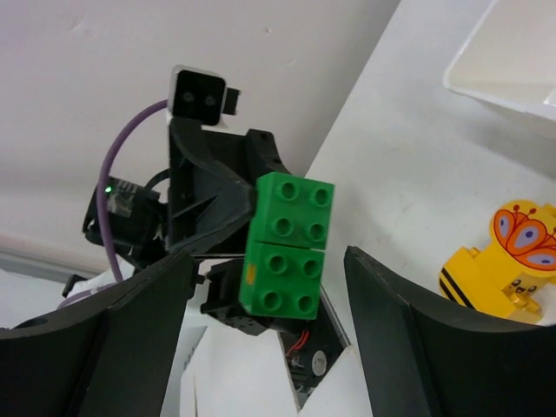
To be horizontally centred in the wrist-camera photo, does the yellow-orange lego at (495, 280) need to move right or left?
Left
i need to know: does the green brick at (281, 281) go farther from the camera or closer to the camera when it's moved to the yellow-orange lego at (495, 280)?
Farther
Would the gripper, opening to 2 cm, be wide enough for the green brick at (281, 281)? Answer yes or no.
No
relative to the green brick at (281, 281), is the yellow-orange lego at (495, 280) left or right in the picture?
Right
